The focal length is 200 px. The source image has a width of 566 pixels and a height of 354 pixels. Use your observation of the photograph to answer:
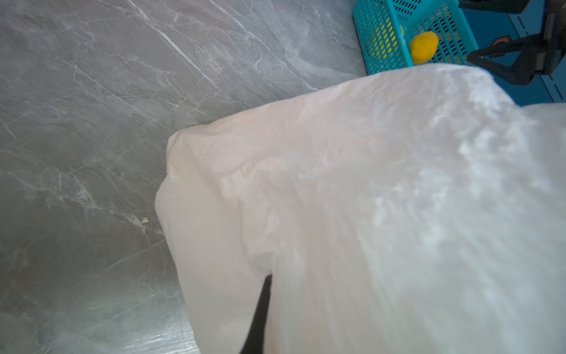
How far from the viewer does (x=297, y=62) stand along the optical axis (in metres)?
0.396

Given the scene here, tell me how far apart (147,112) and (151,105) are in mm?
12

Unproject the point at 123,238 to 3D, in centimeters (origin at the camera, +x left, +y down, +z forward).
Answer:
(17.7, 6.9, 22.8)

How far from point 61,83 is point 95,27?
0.095m

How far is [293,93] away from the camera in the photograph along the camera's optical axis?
14.60 inches

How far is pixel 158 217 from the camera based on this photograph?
242 millimetres

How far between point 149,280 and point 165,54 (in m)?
0.297

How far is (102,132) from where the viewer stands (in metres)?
0.248

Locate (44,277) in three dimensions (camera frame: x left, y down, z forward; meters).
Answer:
(0.233, 0.097, 0.198)

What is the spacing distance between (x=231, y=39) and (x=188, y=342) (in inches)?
16.71

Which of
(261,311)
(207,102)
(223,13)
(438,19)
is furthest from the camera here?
(438,19)

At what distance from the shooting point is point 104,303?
20.8 cm

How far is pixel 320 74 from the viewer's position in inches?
16.10

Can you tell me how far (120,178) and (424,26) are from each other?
765mm

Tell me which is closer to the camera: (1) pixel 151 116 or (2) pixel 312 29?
(1) pixel 151 116

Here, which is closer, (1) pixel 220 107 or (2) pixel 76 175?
(2) pixel 76 175

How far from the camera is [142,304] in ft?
0.716

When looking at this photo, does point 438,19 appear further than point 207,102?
Yes

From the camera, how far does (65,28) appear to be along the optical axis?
0.871ft

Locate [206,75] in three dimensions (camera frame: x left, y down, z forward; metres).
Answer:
(0.114, -0.148, 0.319)

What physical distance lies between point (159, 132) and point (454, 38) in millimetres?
676

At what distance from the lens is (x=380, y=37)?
408 millimetres

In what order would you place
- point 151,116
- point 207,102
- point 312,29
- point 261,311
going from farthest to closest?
point 312,29
point 207,102
point 151,116
point 261,311
